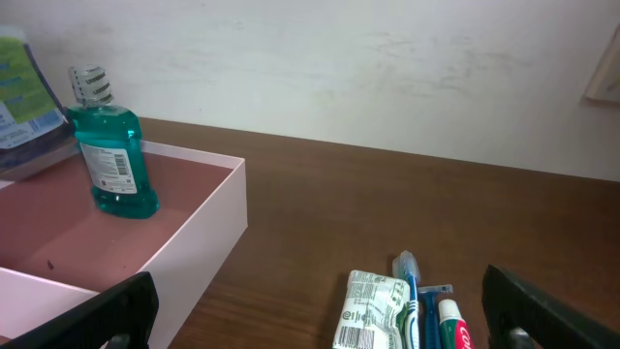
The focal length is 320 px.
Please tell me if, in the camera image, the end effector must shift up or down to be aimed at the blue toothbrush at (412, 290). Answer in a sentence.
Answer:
Judging by the wrist camera, the tool tip reaches alignment with the blue toothbrush at (412, 290) by moving down.
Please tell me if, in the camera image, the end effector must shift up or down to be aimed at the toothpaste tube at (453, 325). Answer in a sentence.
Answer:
Judging by the wrist camera, the tool tip reaches alignment with the toothpaste tube at (453, 325) by moving down.
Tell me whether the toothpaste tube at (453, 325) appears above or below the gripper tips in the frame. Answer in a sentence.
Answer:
In the frame, the toothpaste tube at (453, 325) is below the gripper tips.
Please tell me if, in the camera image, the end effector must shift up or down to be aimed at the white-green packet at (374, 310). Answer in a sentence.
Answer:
Judging by the wrist camera, the tool tip reaches alignment with the white-green packet at (374, 310) by moving down.
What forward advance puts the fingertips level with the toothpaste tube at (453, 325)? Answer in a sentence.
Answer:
Ignoring sideways offset, the toothpaste tube at (453, 325) is ahead of the fingertips along the tool axis by 11.1 cm.
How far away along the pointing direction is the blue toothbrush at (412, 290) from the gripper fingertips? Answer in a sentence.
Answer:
Ignoring sideways offset, the blue toothbrush at (412, 290) is ahead of the fingertips along the tool axis by 14.7 cm.
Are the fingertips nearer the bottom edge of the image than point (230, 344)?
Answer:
No.
